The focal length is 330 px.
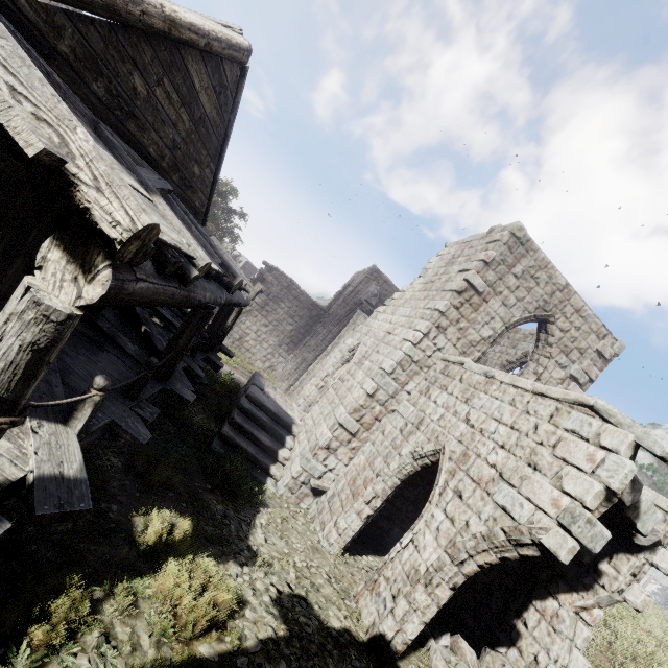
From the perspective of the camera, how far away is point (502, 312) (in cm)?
1057

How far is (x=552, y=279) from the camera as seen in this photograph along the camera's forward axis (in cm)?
1076

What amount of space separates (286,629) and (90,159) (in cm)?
610

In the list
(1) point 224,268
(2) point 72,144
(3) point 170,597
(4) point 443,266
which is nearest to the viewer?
(2) point 72,144

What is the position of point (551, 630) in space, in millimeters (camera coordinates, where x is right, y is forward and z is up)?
(4250, 6523, -5800)

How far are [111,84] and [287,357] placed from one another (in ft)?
65.6

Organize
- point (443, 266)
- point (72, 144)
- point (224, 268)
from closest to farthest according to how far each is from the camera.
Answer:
1. point (72, 144)
2. point (224, 268)
3. point (443, 266)

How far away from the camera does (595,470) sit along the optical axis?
4840mm

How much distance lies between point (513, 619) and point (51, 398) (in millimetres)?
9525

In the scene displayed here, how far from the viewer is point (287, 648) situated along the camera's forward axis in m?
4.45

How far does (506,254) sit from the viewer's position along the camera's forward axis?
10383mm

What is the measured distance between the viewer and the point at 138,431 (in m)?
5.04

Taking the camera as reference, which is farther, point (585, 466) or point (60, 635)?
point (585, 466)

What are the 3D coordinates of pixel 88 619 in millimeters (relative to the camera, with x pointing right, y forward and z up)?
(-2475, 3363, -2875)

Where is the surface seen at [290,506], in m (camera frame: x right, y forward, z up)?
(-1.24, 9.59, -4.96)

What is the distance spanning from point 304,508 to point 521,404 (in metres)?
6.94

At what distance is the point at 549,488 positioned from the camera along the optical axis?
5105mm

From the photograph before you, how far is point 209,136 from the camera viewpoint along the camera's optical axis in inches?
291

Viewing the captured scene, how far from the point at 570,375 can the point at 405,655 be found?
31.5 ft

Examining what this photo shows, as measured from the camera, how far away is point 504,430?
6.59 meters

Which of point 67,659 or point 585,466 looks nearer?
point 67,659

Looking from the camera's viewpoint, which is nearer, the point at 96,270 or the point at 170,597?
the point at 96,270

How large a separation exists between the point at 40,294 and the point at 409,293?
40.9ft
